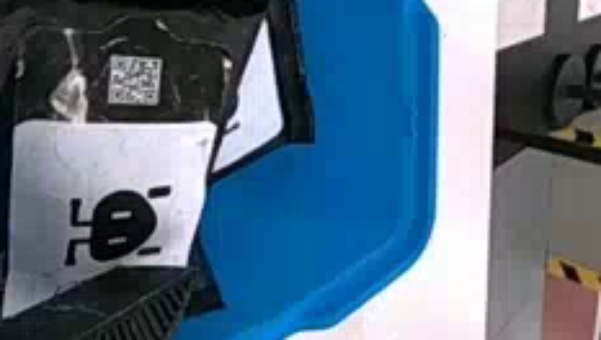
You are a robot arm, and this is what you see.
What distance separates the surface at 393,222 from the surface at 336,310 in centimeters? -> 5.2
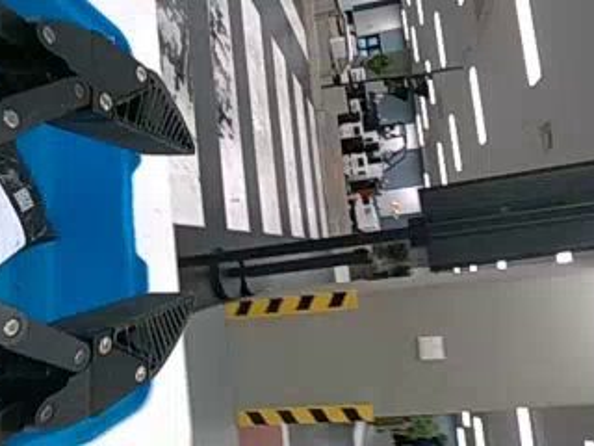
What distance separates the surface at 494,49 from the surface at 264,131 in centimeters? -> 363.0
